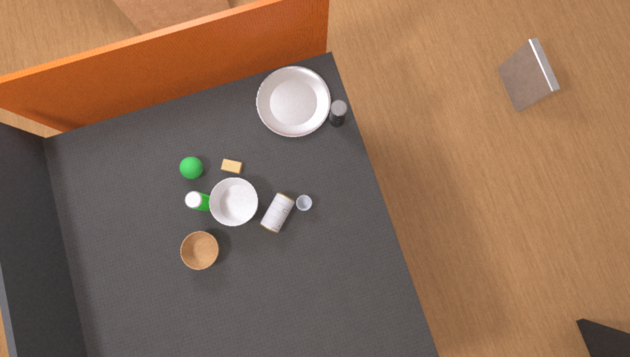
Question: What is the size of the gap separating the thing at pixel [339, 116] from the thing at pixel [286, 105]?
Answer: Approx. 1 centimetre

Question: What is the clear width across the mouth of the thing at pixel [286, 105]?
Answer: Approx. 26 centimetres

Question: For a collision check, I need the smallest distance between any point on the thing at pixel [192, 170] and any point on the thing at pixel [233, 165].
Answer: Approx. 6 centimetres

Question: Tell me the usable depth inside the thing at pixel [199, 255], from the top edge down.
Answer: Approx. 6 centimetres

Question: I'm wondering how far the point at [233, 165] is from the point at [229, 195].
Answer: Approx. 10 centimetres

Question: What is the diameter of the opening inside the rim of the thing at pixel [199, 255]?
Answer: Approx. 12 centimetres

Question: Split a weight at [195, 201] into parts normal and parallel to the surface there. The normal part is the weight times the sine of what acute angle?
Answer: Approx. 89°

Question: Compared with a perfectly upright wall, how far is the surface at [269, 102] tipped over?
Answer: Approx. 82°

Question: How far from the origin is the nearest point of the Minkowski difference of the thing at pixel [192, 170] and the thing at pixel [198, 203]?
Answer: Approx. 6 centimetres

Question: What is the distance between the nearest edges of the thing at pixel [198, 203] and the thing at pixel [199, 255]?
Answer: Approx. 7 centimetres

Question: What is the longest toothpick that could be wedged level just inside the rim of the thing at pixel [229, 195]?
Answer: Approx. 15 centimetres

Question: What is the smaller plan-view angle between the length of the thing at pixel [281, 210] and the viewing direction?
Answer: Approx. 29°

